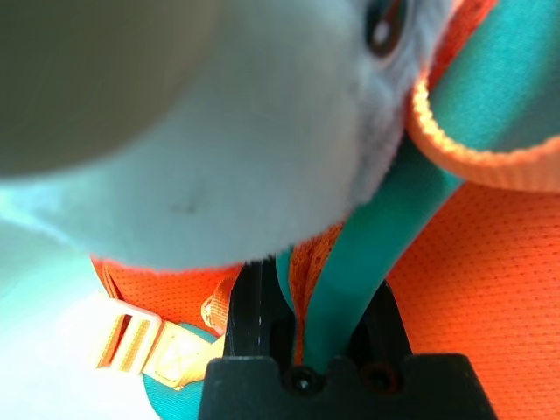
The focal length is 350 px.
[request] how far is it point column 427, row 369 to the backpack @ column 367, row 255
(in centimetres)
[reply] Around 2.4 centimeters.
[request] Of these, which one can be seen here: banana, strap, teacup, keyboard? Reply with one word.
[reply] Strap
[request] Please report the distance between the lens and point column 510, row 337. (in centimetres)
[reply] Around 10.3 centimeters.
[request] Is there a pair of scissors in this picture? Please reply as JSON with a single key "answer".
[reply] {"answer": "no"}
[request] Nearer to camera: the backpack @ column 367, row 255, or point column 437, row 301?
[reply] The backpack @ column 367, row 255.
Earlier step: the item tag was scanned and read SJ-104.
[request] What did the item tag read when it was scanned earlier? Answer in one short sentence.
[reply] The item tag read SJ-104.
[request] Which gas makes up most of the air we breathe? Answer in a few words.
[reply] Nitrogen gas
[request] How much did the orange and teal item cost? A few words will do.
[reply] Can't tell from the photo
